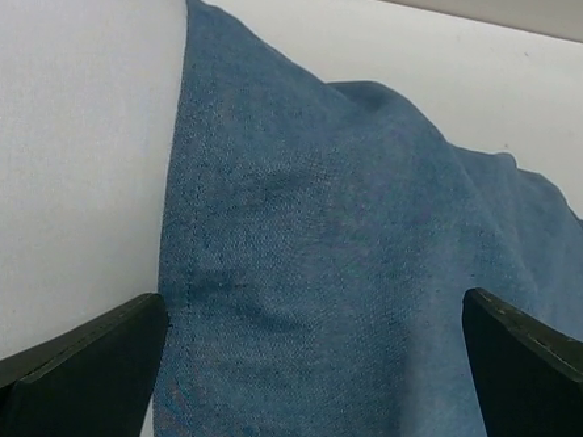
> Camera-to-spot at (550, 61) range?
63.0 cm.
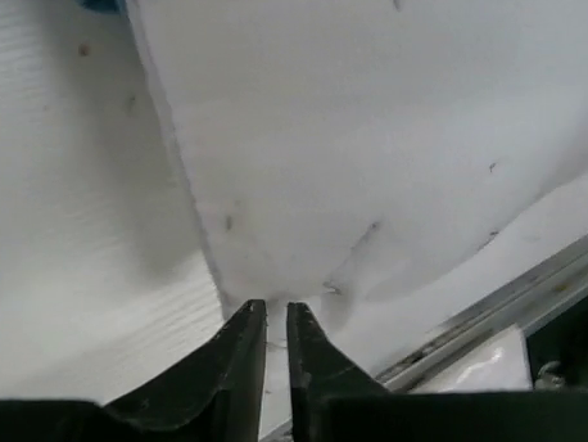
> Camera-to-spot at (412, 222) range?
29.9 cm.
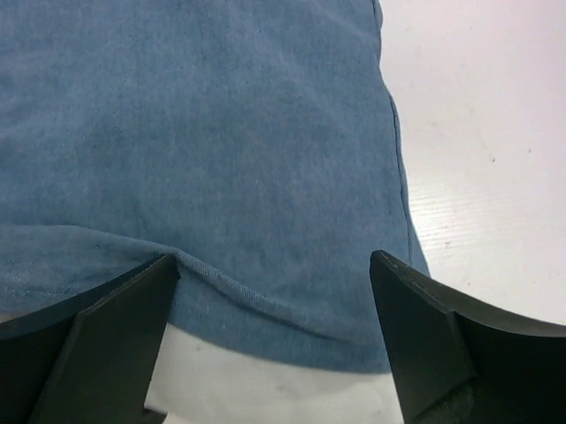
> Camera-to-spot at (485, 296) range?
27.8 cm.
